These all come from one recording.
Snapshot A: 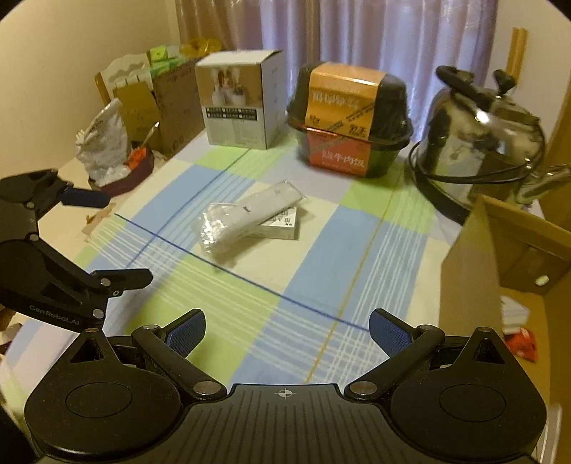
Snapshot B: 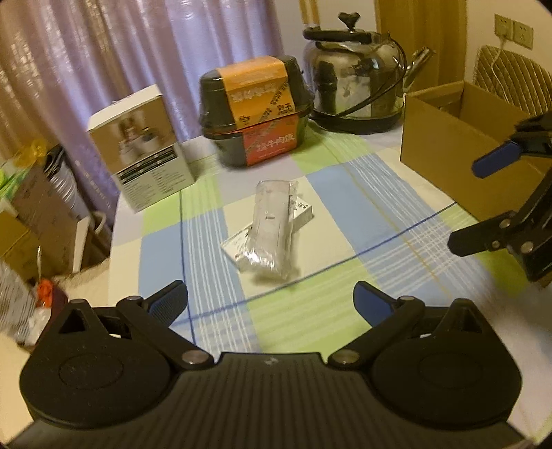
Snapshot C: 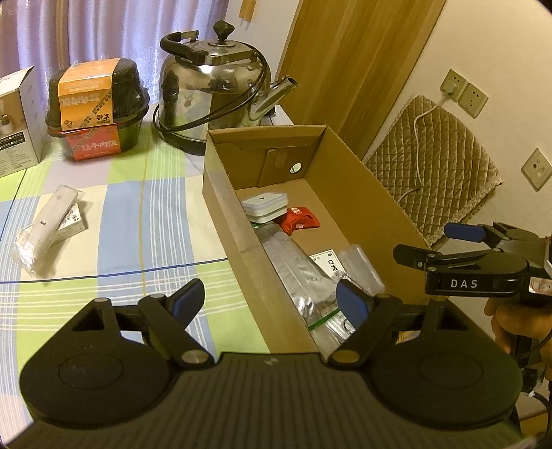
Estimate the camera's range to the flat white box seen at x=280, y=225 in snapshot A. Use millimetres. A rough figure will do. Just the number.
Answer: 339
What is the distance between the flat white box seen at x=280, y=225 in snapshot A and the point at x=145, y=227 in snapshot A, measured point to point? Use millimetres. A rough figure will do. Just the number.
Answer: 218
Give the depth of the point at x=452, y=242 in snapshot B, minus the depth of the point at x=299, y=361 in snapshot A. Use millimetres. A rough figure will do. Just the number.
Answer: -121
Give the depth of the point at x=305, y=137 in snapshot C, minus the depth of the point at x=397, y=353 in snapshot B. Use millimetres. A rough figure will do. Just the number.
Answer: 350
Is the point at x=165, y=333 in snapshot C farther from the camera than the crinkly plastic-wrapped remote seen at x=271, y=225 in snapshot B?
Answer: no
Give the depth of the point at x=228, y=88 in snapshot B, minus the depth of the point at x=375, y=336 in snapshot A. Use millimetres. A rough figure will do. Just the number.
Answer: 219
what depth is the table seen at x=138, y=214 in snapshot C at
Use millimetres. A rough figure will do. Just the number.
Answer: 363
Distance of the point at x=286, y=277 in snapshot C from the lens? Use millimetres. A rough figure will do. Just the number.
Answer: 281
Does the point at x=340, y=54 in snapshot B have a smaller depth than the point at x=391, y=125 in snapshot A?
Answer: no
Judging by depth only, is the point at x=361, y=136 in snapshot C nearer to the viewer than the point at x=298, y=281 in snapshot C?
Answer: no
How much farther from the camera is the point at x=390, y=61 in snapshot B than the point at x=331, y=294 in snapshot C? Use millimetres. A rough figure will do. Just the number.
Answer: 108
